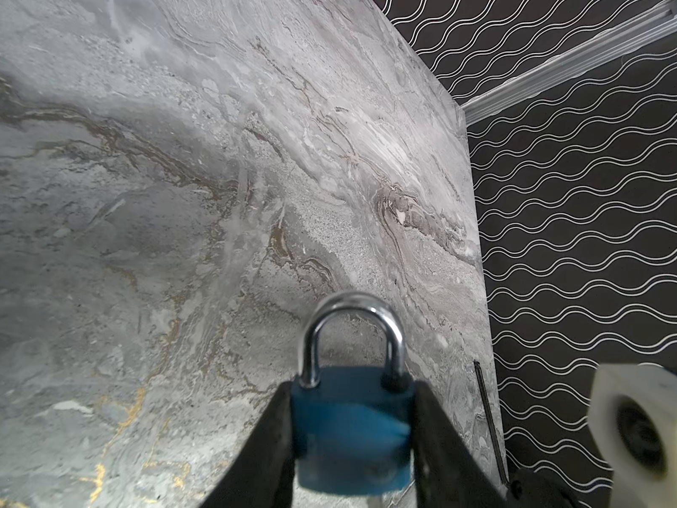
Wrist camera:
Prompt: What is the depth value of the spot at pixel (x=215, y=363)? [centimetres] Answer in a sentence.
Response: From the viewpoint of this photo, the spot at pixel (x=215, y=363) is 19.3 cm away.

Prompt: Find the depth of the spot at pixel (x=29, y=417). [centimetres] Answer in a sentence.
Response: The distance between the lens and the spot at pixel (x=29, y=417) is 13.8 cm.

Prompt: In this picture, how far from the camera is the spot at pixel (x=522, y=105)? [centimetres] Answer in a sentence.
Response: The range from the camera to the spot at pixel (x=522, y=105) is 59.4 cm.

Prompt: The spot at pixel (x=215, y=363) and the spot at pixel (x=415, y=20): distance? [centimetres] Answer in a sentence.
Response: The straight-line distance between the spot at pixel (x=215, y=363) and the spot at pixel (x=415, y=20) is 56.7 cm.

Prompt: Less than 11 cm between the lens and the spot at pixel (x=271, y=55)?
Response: No

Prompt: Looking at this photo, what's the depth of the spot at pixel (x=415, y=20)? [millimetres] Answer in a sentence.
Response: The camera sees the spot at pixel (x=415, y=20) at a depth of 468 mm.

